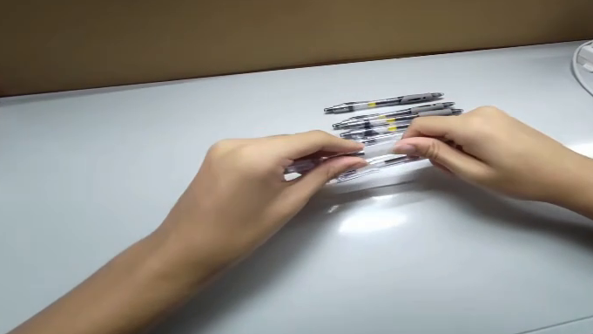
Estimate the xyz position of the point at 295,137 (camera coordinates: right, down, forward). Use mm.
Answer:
(-1, -23, 168)

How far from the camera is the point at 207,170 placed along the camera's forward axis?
6.83 inches

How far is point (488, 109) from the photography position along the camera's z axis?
153 mm

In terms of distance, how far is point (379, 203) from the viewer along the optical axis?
0.763 ft

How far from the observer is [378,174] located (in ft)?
0.82

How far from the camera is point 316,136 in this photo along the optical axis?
172 mm

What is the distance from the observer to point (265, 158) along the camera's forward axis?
0.518ft

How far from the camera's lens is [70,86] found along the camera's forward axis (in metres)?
0.40

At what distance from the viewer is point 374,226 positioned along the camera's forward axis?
227 mm

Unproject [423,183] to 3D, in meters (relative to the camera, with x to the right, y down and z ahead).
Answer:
(0.111, 0.022, 0.234)

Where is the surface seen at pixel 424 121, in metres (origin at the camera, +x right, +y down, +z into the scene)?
(0.087, -0.040, 0.175)

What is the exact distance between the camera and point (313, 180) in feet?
0.63
